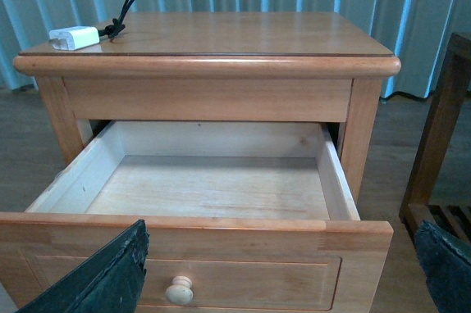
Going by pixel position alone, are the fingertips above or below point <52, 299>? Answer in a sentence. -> In the photo, the fingertips are above point <52, 299>.
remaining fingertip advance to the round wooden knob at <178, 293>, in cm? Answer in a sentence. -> In the gripper's forward direction, the gap from the tips to the round wooden knob at <178, 293> measures 11 centimetres.
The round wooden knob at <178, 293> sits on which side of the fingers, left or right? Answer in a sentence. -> Relative to the gripper, the round wooden knob at <178, 293> is on the left.
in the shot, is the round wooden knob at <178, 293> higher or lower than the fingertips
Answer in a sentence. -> In the shot, the round wooden knob at <178, 293> appears lower than the fingertips.
